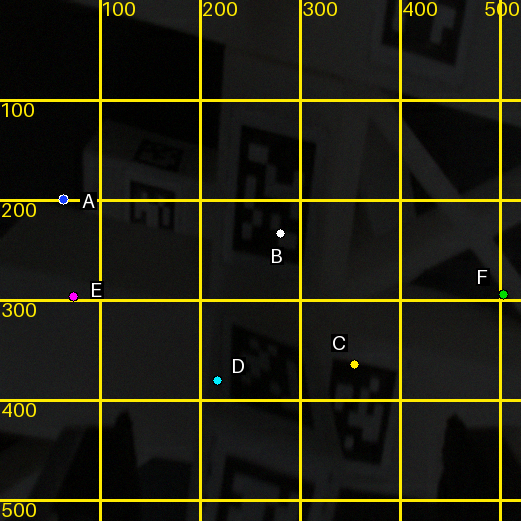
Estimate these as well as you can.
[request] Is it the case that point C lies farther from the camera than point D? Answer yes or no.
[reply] Yes.
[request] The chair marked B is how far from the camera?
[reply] Approx. 9.9 cm.
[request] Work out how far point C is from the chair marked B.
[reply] Approx. 3.2 cm.
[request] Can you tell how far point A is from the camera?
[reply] Approx. 19.3 cm.
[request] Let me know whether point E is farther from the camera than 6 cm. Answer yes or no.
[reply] Yes.
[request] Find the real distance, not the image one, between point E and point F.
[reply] Approx. 22.9 cm.
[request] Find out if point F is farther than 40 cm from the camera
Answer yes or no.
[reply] No.
